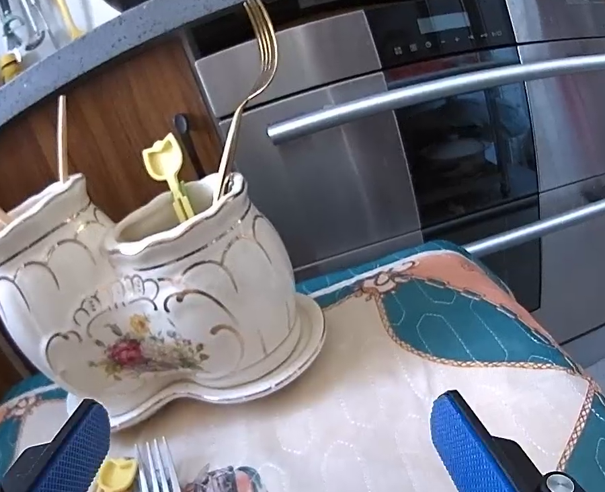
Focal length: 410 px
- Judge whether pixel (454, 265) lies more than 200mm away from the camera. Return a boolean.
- true
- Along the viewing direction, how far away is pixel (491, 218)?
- 538mm
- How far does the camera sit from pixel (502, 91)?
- 458mm
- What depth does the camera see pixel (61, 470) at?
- 73mm
